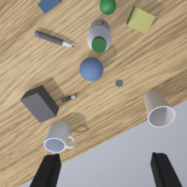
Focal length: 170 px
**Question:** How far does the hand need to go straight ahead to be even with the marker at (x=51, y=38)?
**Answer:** Approximately 41.2 centimeters.

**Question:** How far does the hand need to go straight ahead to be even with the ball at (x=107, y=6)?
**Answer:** Approximately 38.8 centimeters.

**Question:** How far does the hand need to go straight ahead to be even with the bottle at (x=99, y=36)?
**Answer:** Approximately 30.6 centimeters.

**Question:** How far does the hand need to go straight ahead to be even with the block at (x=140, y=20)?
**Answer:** Approximately 39.9 centimeters.

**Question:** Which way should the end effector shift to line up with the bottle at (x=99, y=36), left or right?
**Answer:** Left.

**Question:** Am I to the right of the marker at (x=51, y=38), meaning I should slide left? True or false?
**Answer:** True.

